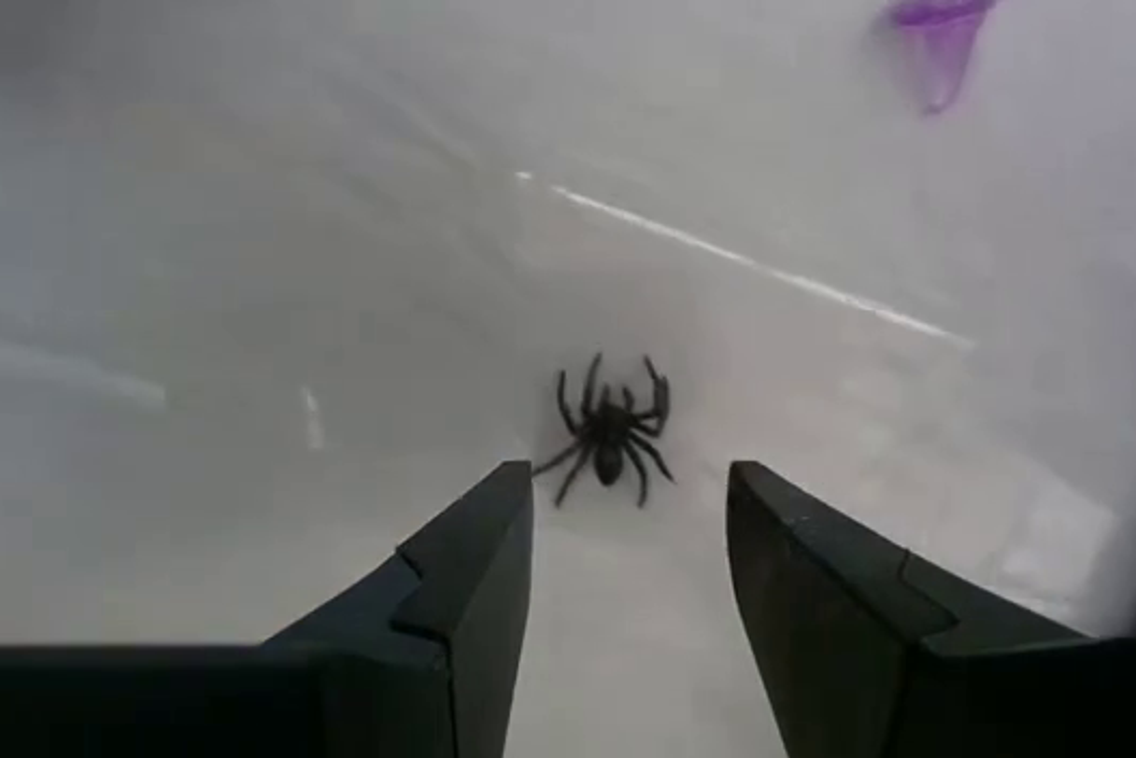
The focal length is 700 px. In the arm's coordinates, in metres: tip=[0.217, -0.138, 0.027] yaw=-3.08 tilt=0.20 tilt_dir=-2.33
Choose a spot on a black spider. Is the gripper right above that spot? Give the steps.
Black spider: pixel (607, 431)
Where the gripper would land: (605, 437)
Gap right in the picture ≈ 0.000 m
Gap up in the picture ≈ 0.001 m
Picture right, in the arm's axes = (cos(yaw), sin(yaw)) = (cos(-3.08), sin(-3.08)) = (-0.998, -0.062)
Picture up, in the arm's axes = (-sin(yaw), cos(yaw)) = (0.062, -0.998)
Move = gap right × picture right + gap up × picture up = 0.000 × (-0.998, -0.062) + 0.001 × (0.062, -0.998) = (0.000, -0.001) m
Goal = tip + move = (0.217, -0.138) + (0.000, -0.001) = (0.217, -0.139) m
Length of the move = √(0.000² + (-0.001)²) = 0.001 m
Lined up (within 0.02 m)? 0.001 < 0.02, so yes
